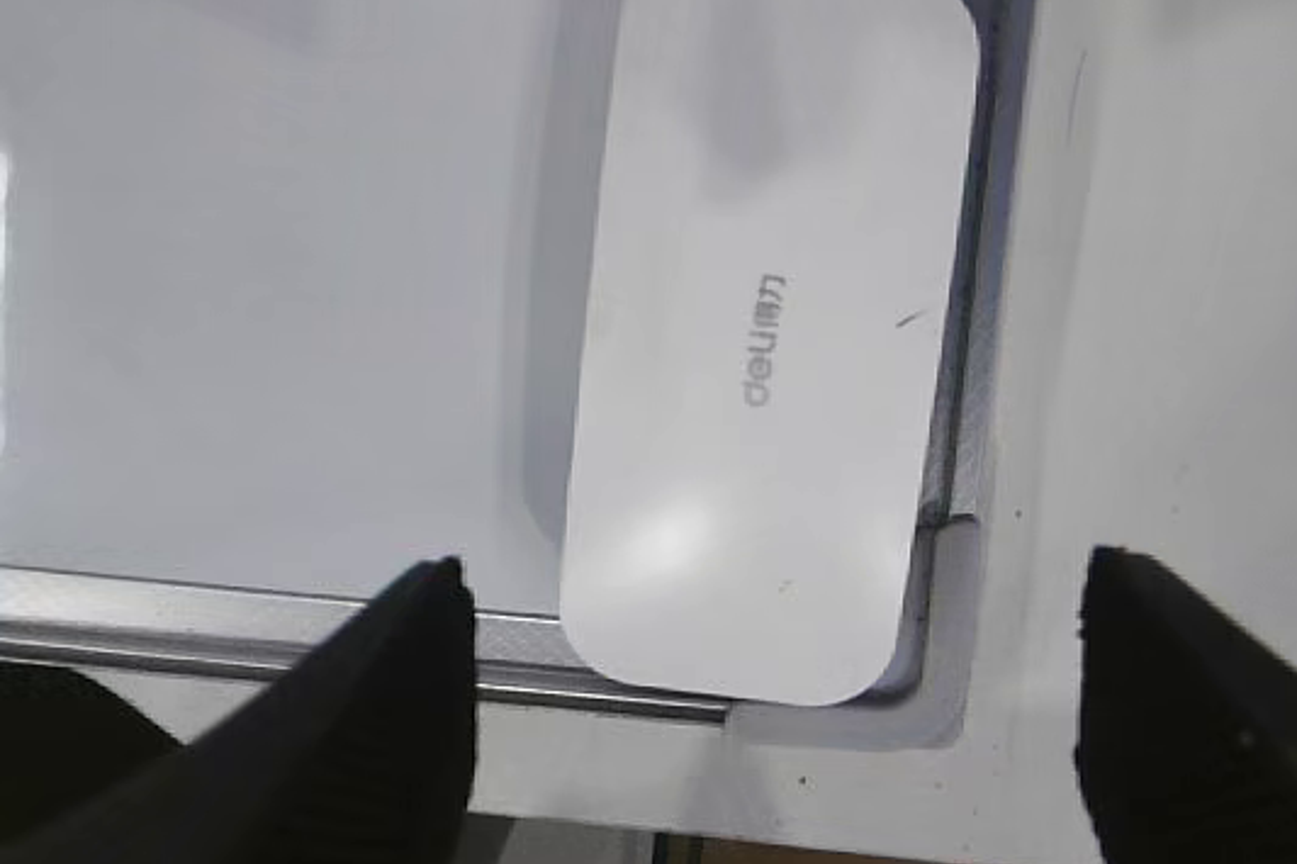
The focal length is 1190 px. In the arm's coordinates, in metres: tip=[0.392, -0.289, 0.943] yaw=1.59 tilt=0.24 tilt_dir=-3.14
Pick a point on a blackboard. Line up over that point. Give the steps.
Blackboard: at (271, 156)
Going straight down, the gripper lands at: (761, 433)
Gap right in the image ≈ -0.095 m
Gap up in the image ≈ 0.047 m
Image right, in the arm's axes = (cos(yaw), sin(yaw)) = (cos(1.59), sin(1.59)) = (-0.019, 1.000)
Image up, in the arm's axes = (-sin(yaw), cos(yaw)) = (-1.000, -0.019)
Move = gap right * image right + gap up * image up = -0.095 * (-0.019, 1.000) + 0.047 * (-1.000, -0.019) = (-0.045, -0.096) m
Goal = tip + move = (0.392, -0.289) + (-0.045, -0.096) = (0.347, -0.385) m
Distance to move = sqrt((-0.045)^2 + (-0.096)^2) = 0.106 m
Already lined up (within 0.02 m)? 0.106 >= 0.02, so no
